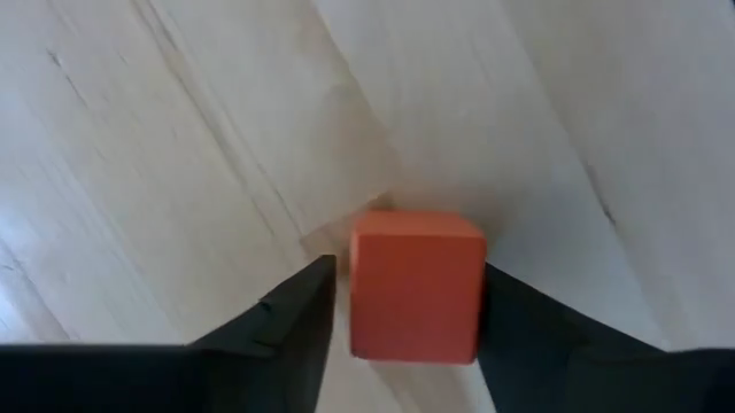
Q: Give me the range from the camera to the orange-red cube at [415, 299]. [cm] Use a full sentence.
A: The range from the camera to the orange-red cube at [415, 299] is 8.4 centimeters.
